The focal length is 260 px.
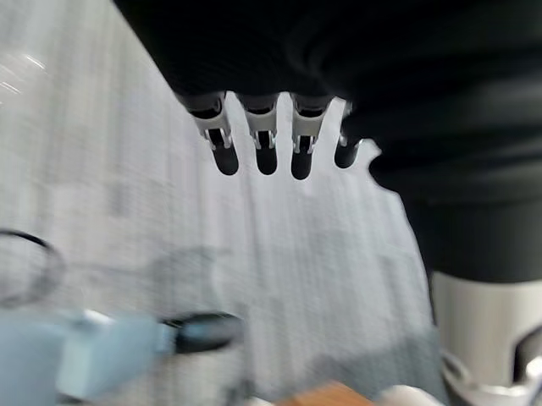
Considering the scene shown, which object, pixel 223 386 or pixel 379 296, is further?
pixel 379 296

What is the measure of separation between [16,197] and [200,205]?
1.167 ft

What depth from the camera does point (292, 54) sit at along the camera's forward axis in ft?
0.209

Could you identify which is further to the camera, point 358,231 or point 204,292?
point 358,231

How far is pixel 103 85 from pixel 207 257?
0.511 m

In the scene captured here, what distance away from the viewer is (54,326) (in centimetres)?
15.1

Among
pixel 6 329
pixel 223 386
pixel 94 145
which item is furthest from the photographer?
pixel 94 145

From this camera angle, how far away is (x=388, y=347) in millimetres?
591

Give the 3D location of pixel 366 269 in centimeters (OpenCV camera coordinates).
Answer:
(22.2, 14.7, 64.4)

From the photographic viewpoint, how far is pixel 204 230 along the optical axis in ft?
1.883

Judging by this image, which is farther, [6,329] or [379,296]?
[379,296]

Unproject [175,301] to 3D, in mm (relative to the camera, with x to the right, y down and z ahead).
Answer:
(-205, 182, 514)

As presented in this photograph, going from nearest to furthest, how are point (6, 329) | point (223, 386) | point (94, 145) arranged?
1. point (6, 329)
2. point (223, 386)
3. point (94, 145)

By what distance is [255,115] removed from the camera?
5.66 inches

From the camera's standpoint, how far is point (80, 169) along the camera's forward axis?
561 millimetres

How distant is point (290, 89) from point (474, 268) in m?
0.073

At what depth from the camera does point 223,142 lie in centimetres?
14.8

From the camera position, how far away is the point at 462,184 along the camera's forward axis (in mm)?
53

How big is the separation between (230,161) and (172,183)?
18.76 inches

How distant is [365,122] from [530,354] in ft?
0.234

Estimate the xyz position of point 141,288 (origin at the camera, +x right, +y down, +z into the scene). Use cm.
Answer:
(-27.0, 15.5, 50.9)

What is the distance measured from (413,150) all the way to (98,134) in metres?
0.717

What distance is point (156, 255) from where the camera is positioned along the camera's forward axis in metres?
0.534
